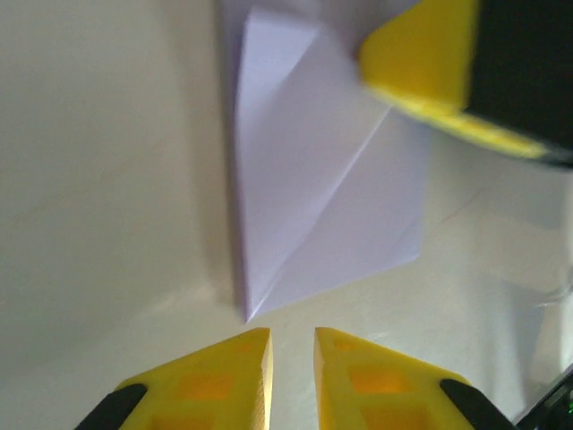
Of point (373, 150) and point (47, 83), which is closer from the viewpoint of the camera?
point (47, 83)

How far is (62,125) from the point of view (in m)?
0.08

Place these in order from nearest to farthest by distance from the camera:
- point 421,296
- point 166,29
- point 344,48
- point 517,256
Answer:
point 166,29
point 344,48
point 421,296
point 517,256

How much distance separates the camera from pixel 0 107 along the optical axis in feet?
0.25

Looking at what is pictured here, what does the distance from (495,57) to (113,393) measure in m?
0.11

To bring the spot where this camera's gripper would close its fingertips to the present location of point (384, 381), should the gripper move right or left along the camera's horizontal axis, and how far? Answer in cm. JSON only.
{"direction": "right", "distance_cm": 1.8}

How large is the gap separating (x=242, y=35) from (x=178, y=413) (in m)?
0.10

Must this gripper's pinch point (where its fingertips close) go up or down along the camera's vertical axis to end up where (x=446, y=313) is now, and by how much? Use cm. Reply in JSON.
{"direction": "down", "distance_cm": 2.2}

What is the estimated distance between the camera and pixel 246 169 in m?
0.11

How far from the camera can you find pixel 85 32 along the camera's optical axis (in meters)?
0.08

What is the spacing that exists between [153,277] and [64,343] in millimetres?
28

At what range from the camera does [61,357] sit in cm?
9.5

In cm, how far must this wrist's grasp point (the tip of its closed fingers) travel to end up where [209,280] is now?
3.6

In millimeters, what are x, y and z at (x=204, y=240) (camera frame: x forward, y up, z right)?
(110, -8, -26)

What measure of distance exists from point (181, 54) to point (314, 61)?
45 millimetres

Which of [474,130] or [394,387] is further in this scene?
[474,130]

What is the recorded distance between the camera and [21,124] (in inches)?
3.12

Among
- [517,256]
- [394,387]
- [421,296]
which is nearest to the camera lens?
[394,387]

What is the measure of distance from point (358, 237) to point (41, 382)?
0.12 metres

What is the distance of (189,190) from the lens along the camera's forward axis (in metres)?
0.10

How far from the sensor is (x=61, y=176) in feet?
0.28

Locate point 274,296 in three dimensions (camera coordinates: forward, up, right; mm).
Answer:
(130, -30, -5)

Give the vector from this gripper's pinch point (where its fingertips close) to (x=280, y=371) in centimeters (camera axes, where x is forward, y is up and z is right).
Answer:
(4.7, -2.8, -0.4)

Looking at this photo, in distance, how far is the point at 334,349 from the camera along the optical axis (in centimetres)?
7.6

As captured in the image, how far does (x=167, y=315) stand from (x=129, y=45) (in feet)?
0.25

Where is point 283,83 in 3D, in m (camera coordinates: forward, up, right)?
(0.113, 0.042, -0.001)
